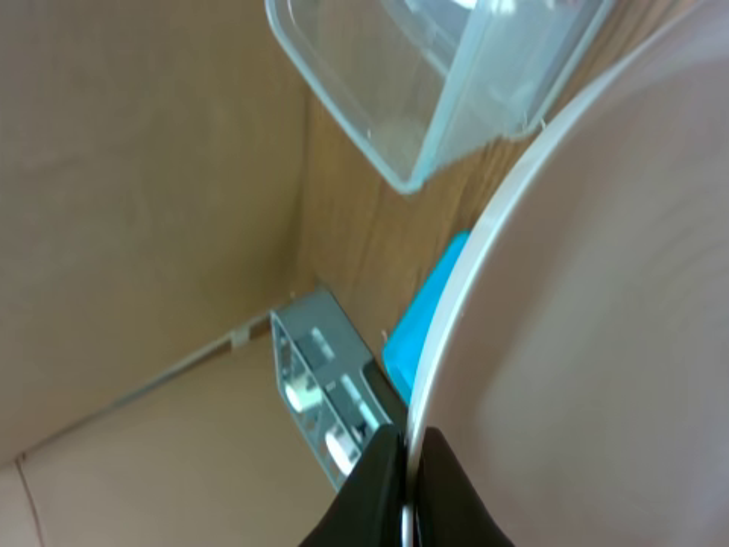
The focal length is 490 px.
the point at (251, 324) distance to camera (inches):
45
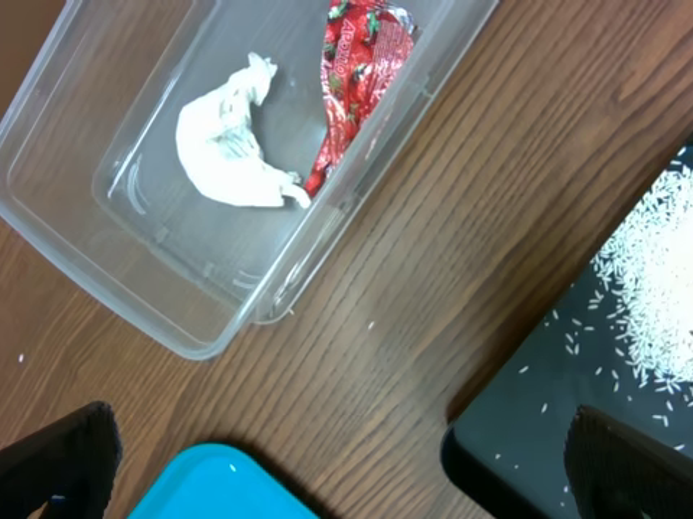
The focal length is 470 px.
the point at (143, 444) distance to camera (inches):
14
